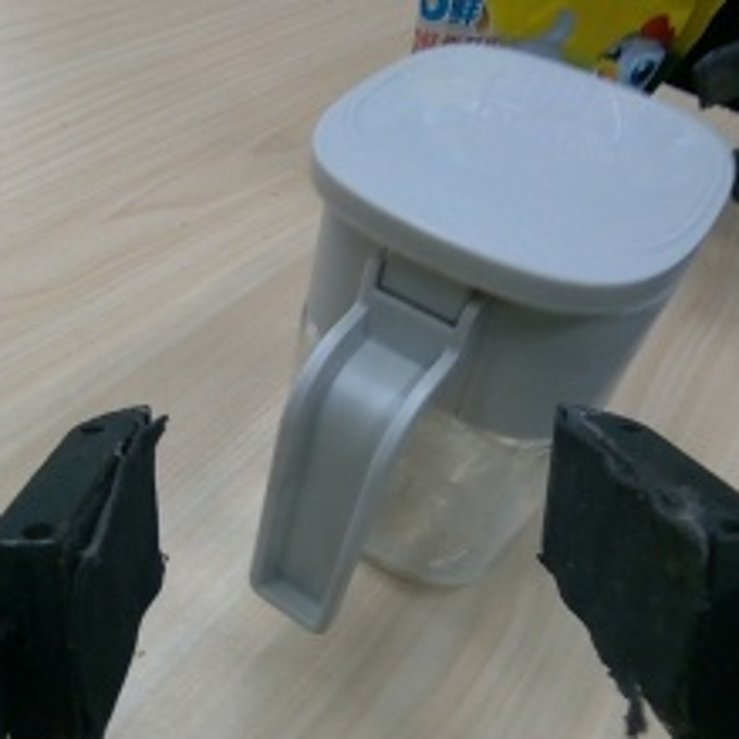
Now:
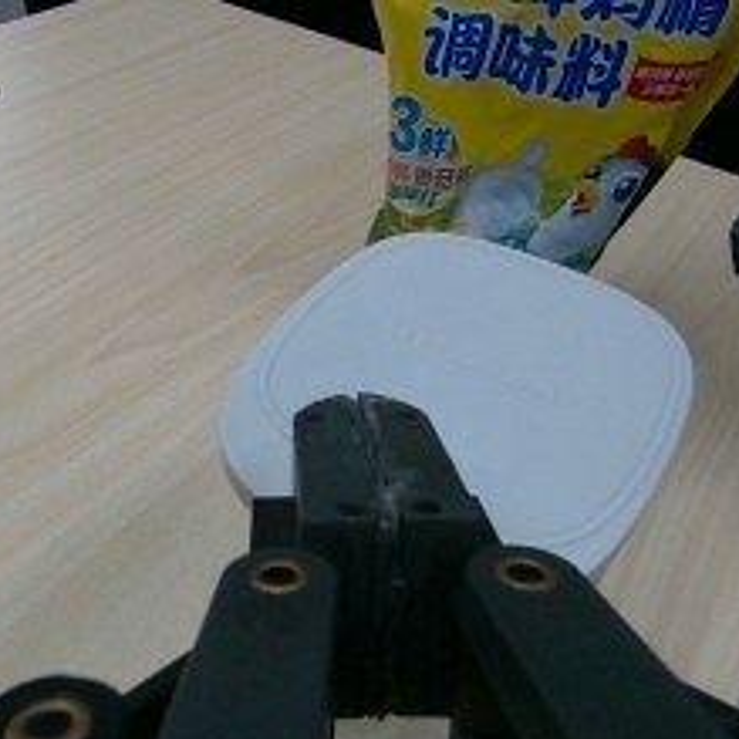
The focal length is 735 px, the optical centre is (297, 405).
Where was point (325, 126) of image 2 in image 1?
[333, 33]
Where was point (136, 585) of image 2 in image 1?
[160, 412]
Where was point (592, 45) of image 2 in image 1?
out of view
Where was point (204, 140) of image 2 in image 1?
[212, 34]
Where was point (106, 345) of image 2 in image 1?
[121, 206]
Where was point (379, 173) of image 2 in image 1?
hidden
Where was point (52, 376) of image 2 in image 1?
[68, 228]
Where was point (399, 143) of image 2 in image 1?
[430, 12]
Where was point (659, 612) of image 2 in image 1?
hidden
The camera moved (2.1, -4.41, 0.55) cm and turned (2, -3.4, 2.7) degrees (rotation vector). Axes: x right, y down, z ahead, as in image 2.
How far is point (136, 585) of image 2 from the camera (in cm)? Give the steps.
In image 1: (160, 412)
Lens distortion: small
With the camera's turn undone = (160, 412) rotated by (-2, 3.4, -2.7) degrees = (206, 443)
Parallax in y = 443 - 585 = -142 px
Pixels from centre = 443 - 405 = 38 px
Depth = (focal length · move down - pixels from centre · move ahead) / parallax = (735 · (-4.41) - 38 · 0.55) / (-142) = (-3241.35 - 20.9) / (-142) = -3262.25 / (-142) = 23.0 cm
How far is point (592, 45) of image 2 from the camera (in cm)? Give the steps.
In image 1: out of view, so can't triangulate
Depth ≈ 23.4 cm
